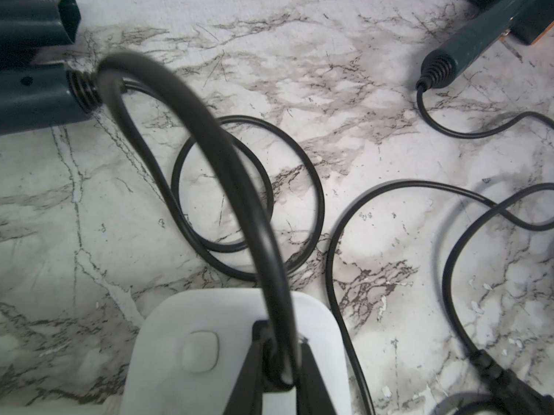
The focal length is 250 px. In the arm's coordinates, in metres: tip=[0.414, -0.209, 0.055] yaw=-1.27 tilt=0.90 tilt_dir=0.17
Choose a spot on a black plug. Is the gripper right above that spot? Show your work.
Black plug: pixel (532, 409)
Where the gripper would land: (274, 355)
Gap right in the image ~ 0.143 m
Gap up in the image ~ -0.028 m
Image right, in the arm's axes = (cos(yaw), sin(yaw)) = (cos(-1.27), sin(-1.27)) = (0.296, -0.955)
Image up, in the arm's axes = (-sin(yaw), cos(yaw)) = (0.955, 0.296)
Move = gap right * image right + gap up * image up = 0.143 * (0.296, -0.955) + (-0.028) * (0.955, 0.296) = (0.016, -0.145) m
Goal = tip + move = (0.414, -0.209) + (0.016, -0.145) = (0.430, -0.354) m
Length of the move = sqrt(0.016**2 + (-0.145)**2) = 0.146 m
Lined up (within 0.02 m)? 0.146 >= 0.02, so no
